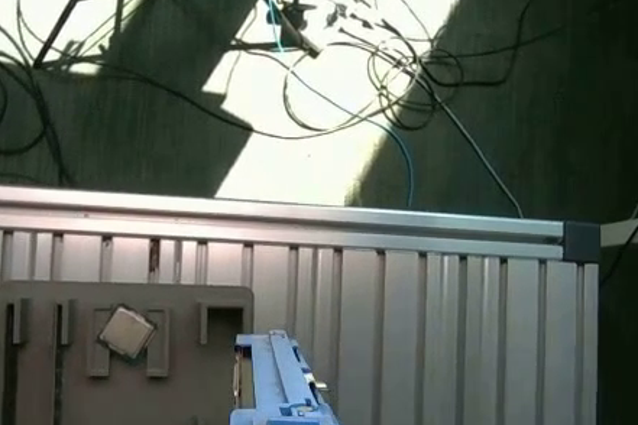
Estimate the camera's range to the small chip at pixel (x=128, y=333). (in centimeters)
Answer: The small chip at pixel (x=128, y=333) sits about 45.9 cm away.
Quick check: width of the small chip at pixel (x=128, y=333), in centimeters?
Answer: 3.6 cm or so.
